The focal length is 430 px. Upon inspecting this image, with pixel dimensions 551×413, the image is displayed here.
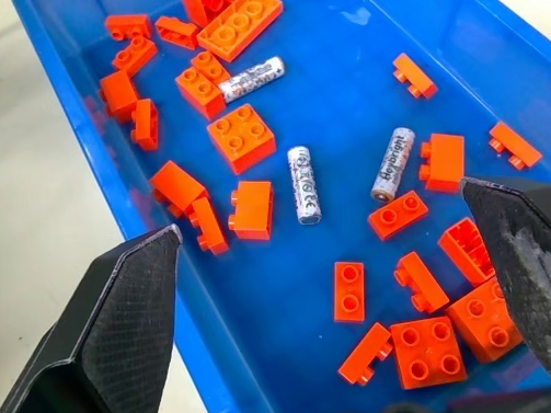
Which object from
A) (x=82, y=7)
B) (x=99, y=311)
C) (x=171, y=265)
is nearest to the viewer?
(x=99, y=311)

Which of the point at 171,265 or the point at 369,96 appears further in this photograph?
the point at 369,96

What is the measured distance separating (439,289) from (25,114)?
28.0 centimetres

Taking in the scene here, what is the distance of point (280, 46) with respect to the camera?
290 mm

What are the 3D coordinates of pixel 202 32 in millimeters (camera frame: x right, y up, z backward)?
(-49, 116, -284)

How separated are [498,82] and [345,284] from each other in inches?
5.58

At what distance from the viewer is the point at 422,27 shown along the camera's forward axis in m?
0.268

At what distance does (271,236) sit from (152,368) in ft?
0.493

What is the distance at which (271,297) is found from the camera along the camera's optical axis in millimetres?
214

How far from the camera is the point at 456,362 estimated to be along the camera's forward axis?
18.5 centimetres

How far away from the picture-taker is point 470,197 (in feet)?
0.324

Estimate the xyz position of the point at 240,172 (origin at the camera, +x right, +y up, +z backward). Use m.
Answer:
(-0.020, 0.020, -0.249)

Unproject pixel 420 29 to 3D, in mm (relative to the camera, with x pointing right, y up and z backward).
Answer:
(92, 114, -271)

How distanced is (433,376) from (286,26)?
0.237 metres

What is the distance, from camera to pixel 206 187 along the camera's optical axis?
249mm

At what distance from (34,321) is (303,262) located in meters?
0.150

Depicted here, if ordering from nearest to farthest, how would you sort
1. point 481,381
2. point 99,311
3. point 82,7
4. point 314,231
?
point 99,311 < point 481,381 < point 314,231 < point 82,7

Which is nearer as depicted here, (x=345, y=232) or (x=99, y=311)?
(x=99, y=311)

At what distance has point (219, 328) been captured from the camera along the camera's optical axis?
20.5 centimetres

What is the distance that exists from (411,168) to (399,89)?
60 millimetres

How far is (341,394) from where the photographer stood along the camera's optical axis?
193mm

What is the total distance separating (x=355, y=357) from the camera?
0.193m
